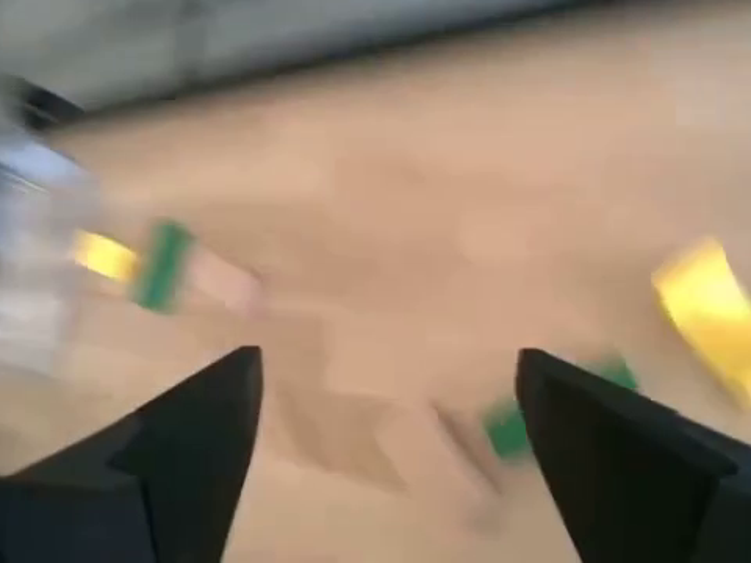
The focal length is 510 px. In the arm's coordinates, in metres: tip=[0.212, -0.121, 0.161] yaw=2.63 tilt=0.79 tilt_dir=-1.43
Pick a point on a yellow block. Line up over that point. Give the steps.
Yellow block: pixel (734, 327)
Where the gripper would land: (550, 383)
Offset right in the picture ≈ 0.076 m
Offset up in the picture ≈ 0.020 m
Picture right, in the arm's axes = (cos(yaw), sin(yaw)) = (cos(2.63), sin(2.63)) = (-0.872, 0.490)
Picture up, in the arm's axes = (-sin(yaw), cos(yaw)) = (-0.490, -0.872)
Move = offset right · picture right + offset up · picture up = 0.076 · (-0.872, 0.490) + 0.020 · (-0.490, -0.872) = (-0.076, 0.020) m
Goal = tip + move = (0.212, -0.121) + (-0.076, 0.020) = (0.136, -0.101) m
Length of the move = √((-0.076)² + 0.020²) = 0.079 m
Lined up to begin with (within 0.02 m)? 0.079 ≥ 0.02, so no
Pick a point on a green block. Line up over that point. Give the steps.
Green block: pixel (507, 432)
Where the gripper would land: (550, 383)
Offset right in the picture ≈ -0.022 m
Offset up in the picture ≈ -0.024 m
Picture right, in the arm's axes = (cos(yaw), sin(yaw)) = (cos(2.63), sin(2.63)) = (-0.872, 0.490)
Picture up, in the arm's axes = (-sin(yaw), cos(yaw)) = (-0.490, -0.872)
Move = offset right · picture right + offset up · picture up = -0.022 · (-0.872, 0.490) + (-0.024) · (-0.490, -0.872) = (0.031, 0.010) m
Goal = tip + move = (0.212, -0.121) + (0.031, 0.010) = (0.243, -0.111) m
Length of the move = √(0.031² + 0.010²) = 0.033 m
Lined up to begin with (within 0.02 m)? 0.033 ≥ 0.02, so no
